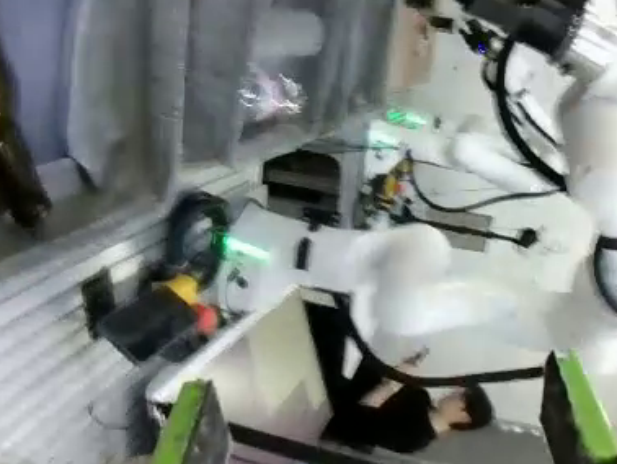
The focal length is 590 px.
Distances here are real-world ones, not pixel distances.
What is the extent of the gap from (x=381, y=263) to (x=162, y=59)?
684 mm

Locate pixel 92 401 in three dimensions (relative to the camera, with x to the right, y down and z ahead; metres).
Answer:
(-0.296, 0.227, 0.743)

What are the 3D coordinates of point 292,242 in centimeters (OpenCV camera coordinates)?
(-2.8, 1.9, 103.6)

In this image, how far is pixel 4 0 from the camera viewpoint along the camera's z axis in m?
0.316

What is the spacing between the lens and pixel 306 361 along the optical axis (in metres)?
1.333

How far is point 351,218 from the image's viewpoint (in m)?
2.221

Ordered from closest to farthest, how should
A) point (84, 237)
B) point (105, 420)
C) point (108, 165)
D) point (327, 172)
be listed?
1. point (84, 237)
2. point (108, 165)
3. point (105, 420)
4. point (327, 172)

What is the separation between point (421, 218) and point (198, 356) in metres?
1.965

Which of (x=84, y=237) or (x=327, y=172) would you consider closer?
(x=84, y=237)

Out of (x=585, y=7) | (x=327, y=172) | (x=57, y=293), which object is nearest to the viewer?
(x=585, y=7)

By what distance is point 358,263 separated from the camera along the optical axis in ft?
3.346

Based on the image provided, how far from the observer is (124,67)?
1.369 ft

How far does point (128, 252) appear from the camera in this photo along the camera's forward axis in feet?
2.577

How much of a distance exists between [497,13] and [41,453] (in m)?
0.714

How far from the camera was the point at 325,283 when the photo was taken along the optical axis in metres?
1.039

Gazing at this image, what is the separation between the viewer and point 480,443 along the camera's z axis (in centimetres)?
373.6

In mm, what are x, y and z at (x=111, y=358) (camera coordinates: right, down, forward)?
(-276, 175, 782)

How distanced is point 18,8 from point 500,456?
394.7 cm

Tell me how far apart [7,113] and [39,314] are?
380mm

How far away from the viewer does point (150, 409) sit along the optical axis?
866 millimetres

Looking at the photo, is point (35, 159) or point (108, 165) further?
point (108, 165)

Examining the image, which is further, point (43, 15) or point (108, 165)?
point (108, 165)

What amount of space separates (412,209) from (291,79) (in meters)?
2.080
